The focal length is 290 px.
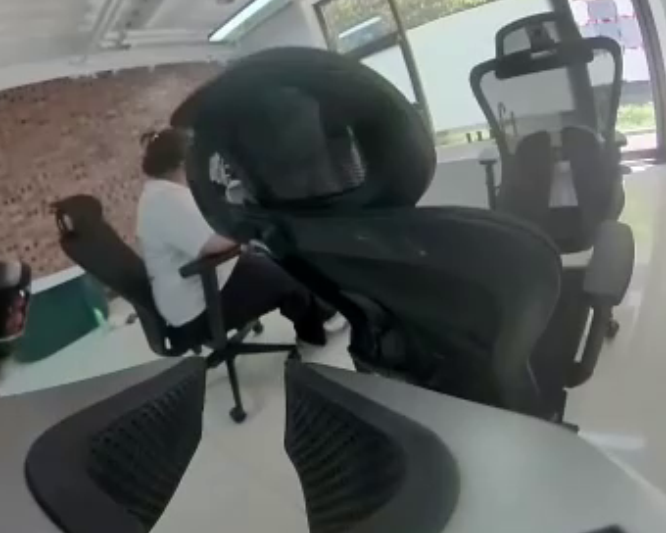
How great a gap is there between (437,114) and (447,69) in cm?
68.7

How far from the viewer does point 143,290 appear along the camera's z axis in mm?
1359

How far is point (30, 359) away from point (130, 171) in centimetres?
288.1

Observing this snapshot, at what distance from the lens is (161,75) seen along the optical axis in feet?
11.974

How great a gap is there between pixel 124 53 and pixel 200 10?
144.9 cm

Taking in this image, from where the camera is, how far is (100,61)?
2771mm

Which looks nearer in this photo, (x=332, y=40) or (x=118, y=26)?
(x=118, y=26)

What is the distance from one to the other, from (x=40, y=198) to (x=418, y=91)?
5.671 metres

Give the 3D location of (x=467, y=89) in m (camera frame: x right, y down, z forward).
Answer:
(2.102, -2.440, 3.913)

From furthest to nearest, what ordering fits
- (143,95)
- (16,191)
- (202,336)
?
(143,95) → (16,191) → (202,336)

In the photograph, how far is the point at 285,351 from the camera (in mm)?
1957

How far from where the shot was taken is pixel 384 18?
3.812 m

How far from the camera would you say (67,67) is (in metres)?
2.401

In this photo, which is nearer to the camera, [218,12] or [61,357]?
[61,357]

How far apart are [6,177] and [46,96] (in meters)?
1.257

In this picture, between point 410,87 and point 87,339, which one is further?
point 410,87

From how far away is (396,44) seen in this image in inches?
156.03

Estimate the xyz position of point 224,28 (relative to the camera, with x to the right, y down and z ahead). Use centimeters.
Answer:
(-143.4, -356.5, 335.2)

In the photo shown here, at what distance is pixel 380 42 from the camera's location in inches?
158.81

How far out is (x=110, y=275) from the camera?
1.215 m

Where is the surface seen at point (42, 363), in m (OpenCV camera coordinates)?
(-2.944, 1.229, 2.187)

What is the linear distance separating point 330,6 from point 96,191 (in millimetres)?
4930

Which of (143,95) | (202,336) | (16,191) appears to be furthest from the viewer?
(143,95)
